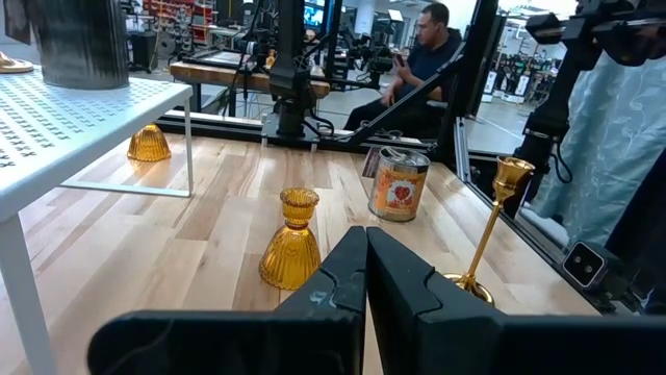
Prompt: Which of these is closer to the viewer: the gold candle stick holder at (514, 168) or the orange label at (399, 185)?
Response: The gold candle stick holder is closest.

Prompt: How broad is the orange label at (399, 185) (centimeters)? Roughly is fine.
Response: My estimate is 6 centimeters.

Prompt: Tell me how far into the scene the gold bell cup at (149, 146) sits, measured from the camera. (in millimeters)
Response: I'd say 579 millimeters.

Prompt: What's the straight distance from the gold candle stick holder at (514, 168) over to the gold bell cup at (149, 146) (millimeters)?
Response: My estimate is 560 millimeters.

